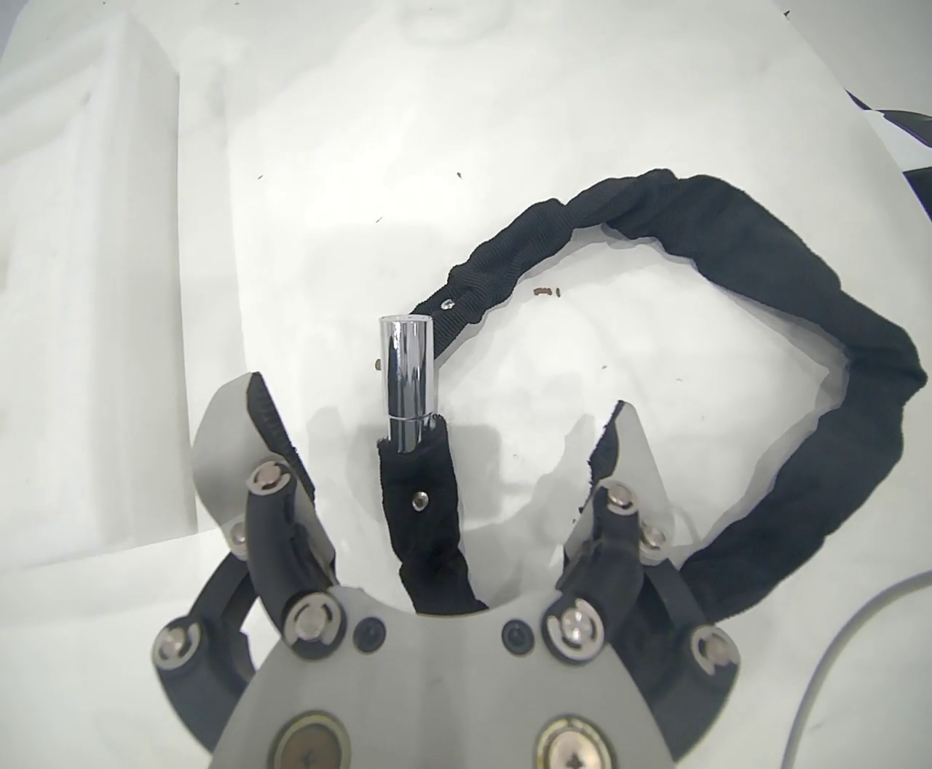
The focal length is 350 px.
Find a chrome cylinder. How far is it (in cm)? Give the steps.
Pixel: (409, 375)
Edge pixels: (405, 315), (413, 449)
Apparent span = √((413 - 405)² + (449 - 315)²) = 134 px
True span ≈ 4.6 cm
Depth = focal length · true span / apparent span = 350 · 4.6 / 134 = 12.0 cm
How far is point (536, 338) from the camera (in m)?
0.15
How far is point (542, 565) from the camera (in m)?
0.13
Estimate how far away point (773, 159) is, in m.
0.16
